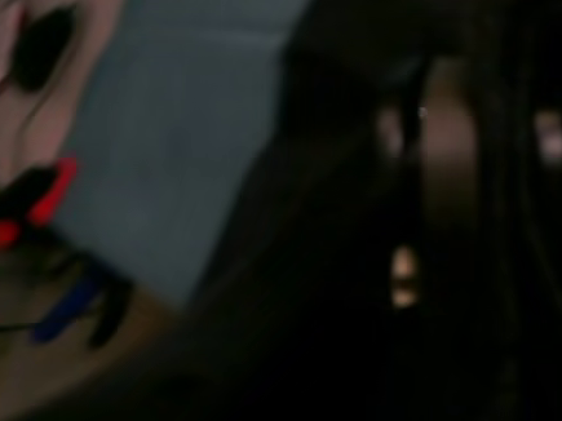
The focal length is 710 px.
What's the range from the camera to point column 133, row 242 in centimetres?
Somewhere near 50.7 cm.
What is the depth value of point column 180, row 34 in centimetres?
Approximately 54.0 cm.
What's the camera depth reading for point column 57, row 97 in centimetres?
I'd say 74.5 cm.
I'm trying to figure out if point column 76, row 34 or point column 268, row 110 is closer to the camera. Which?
The closer one is point column 268, row 110.
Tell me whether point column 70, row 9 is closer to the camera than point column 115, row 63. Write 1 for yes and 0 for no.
0
